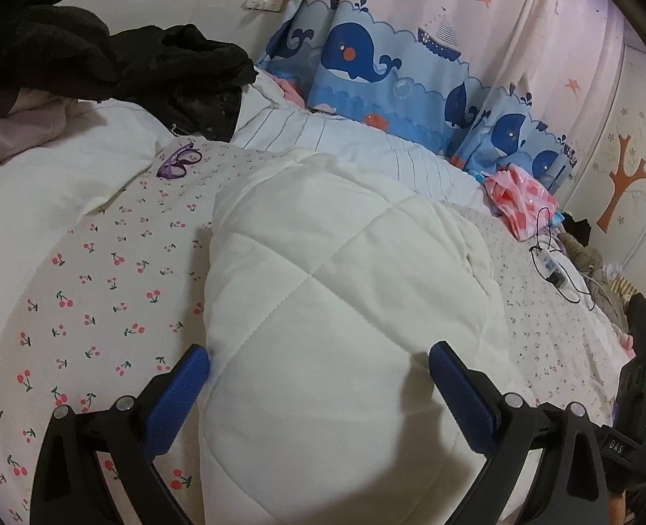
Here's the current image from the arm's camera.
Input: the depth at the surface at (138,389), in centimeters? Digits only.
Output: 14.2
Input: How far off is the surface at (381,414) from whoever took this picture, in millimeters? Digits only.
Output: 93
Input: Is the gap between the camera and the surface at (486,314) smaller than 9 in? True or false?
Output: True.
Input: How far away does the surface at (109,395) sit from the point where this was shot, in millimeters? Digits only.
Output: 126
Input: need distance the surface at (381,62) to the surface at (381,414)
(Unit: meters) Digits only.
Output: 1.103
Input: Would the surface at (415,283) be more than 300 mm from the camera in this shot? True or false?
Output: False.
